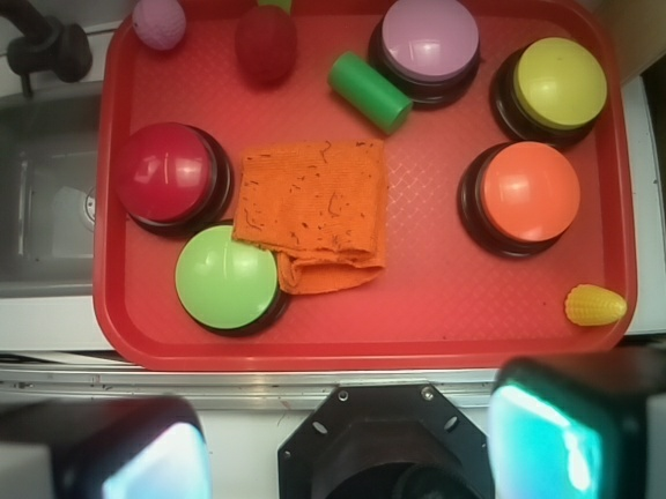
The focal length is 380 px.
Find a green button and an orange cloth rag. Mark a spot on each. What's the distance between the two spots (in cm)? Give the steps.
Green button: at (227, 277), depth ≈ 25.3 cm
Orange cloth rag: at (315, 213), depth ≈ 27.2 cm
Difference in the image plane ≈ 7.3 cm
Depth difference = 27.2 − 25.3 = 1.9 cm
Straight-line distance = √(difference in the image plane² + depth difference²) = √(7.3² + 1.9²) = 7.5 cm
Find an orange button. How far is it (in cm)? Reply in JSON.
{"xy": [528, 191], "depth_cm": 26.2}
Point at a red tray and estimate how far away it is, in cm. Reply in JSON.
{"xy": [463, 312], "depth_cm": 29.1}
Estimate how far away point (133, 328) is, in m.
0.28
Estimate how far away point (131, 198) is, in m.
0.26
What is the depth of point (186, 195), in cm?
25.9
